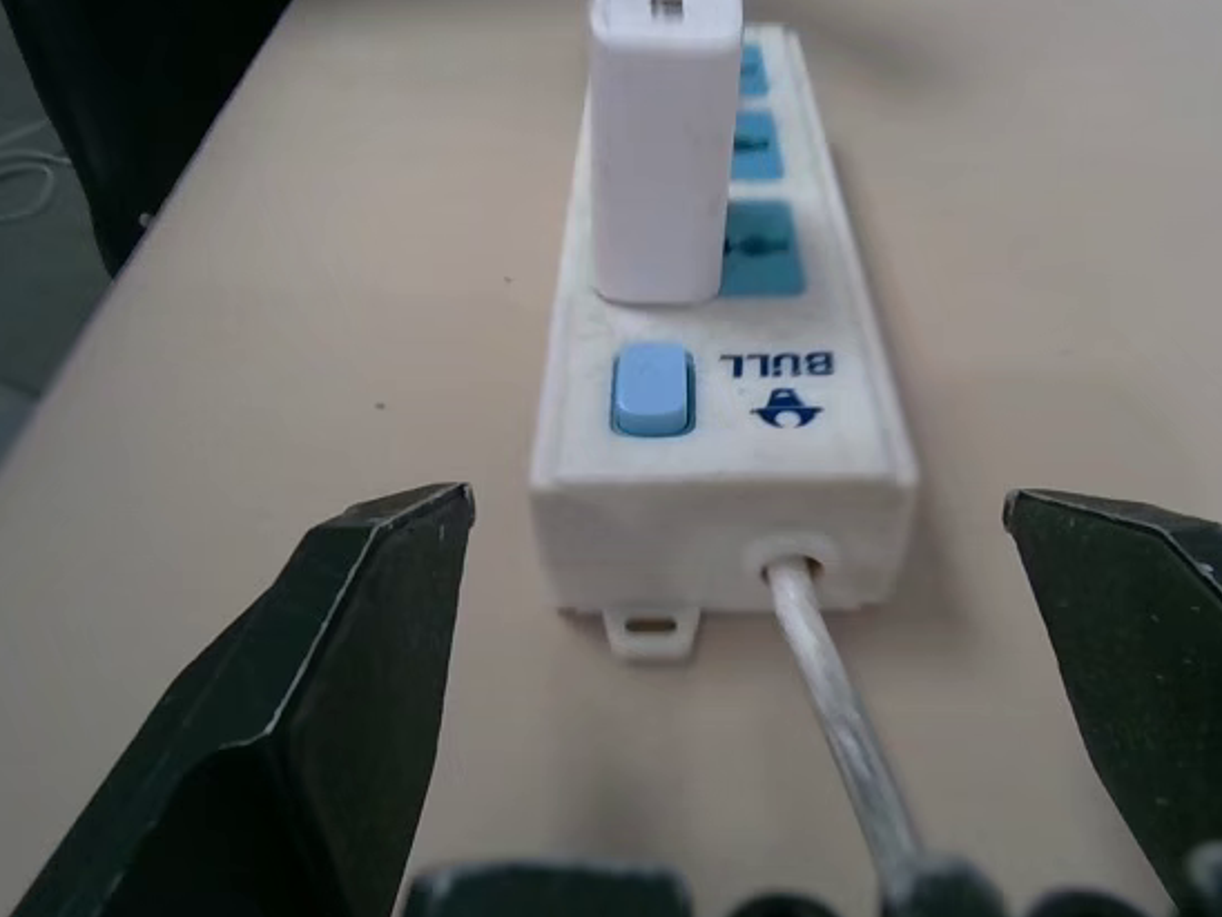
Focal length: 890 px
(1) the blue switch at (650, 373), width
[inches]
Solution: roughly 0.5 in
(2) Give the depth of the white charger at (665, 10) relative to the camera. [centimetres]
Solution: 12.9 cm from the camera.
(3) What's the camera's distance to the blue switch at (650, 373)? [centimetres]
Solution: The blue switch at (650, 373) sits about 13.5 cm away.
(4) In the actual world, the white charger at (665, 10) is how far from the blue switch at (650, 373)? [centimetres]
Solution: Looks like 5.4 cm.
